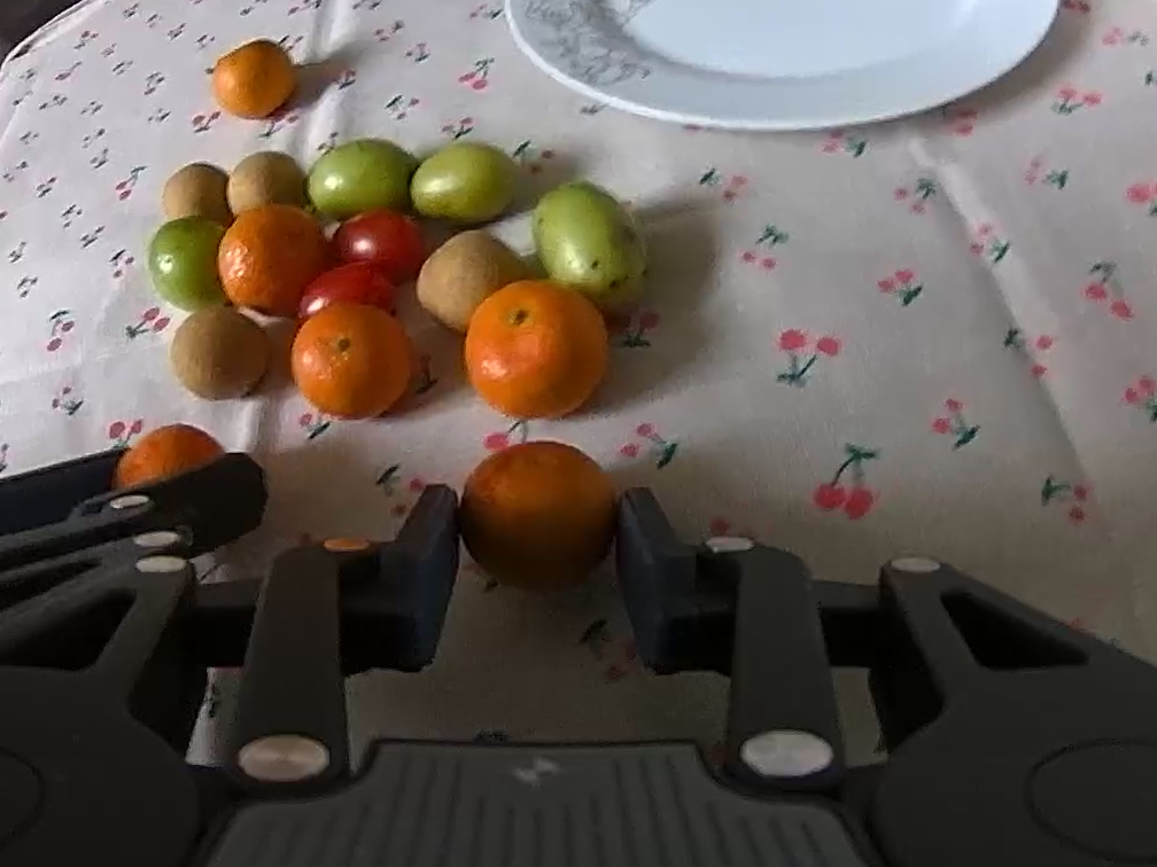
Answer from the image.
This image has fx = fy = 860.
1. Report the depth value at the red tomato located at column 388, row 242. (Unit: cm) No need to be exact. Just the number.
24
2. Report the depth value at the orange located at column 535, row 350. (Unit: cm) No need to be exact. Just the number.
19
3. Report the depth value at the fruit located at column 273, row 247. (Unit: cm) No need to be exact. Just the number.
23
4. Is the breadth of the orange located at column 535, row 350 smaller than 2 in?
Yes.
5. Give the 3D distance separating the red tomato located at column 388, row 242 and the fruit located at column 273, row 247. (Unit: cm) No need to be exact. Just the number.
3
